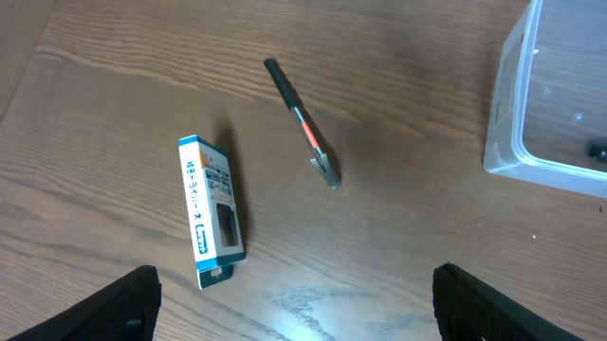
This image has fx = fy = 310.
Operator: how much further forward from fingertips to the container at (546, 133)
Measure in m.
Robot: approx. 0.247 meters
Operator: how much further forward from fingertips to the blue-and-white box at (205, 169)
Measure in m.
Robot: approx. 0.207 meters
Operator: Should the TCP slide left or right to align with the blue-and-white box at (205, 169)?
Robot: left
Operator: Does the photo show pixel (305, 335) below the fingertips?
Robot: yes
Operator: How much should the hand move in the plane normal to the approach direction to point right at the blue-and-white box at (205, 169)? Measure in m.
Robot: 0.100 meters left, 0.062 meters down
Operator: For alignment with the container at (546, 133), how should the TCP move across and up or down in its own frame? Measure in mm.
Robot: 264 millimeters right, 37 millimeters down
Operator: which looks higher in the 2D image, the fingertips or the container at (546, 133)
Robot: the container at (546, 133)
